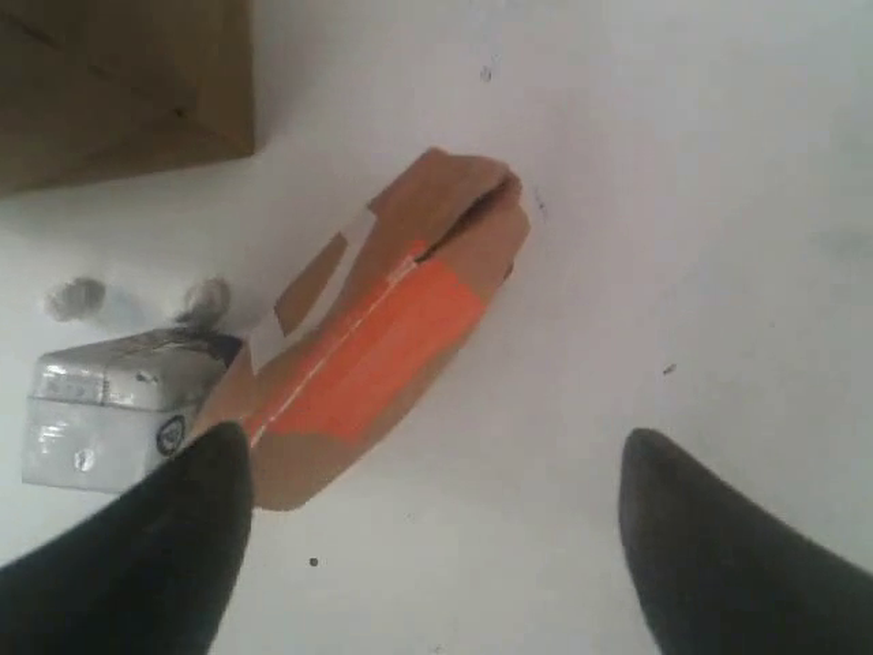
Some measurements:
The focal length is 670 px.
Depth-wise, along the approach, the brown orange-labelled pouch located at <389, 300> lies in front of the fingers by 2.5 inches.
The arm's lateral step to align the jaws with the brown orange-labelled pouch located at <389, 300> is 0.4 inches to the left.
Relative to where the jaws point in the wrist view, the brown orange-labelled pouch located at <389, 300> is 0.4 inches up.
